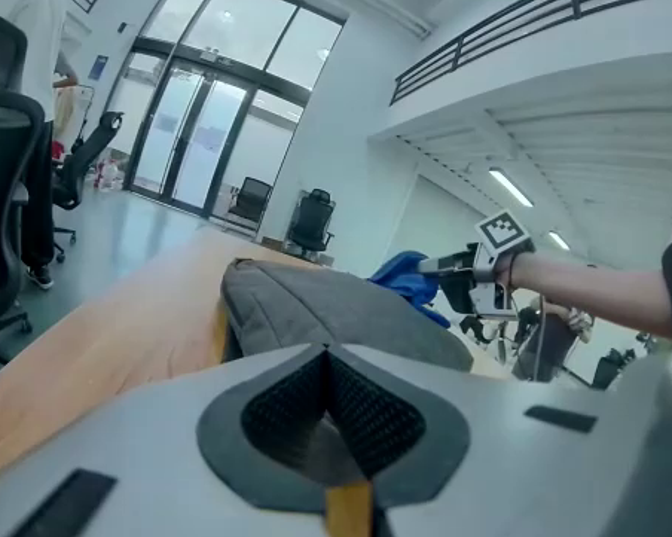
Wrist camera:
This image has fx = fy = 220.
real distance point (345,250) to point (409,292) (feet): 12.2
camera-to-point (409,292) distance (feet): 1.4
point (425,237) camera depth (feet): 15.0
true distance point (425,237) to point (146,308) (feet): 15.9
point (408,55) ↔ point (424,180) distance (feet): 8.4
nearest pick (point (146,308), point (408,55)): point (146,308)
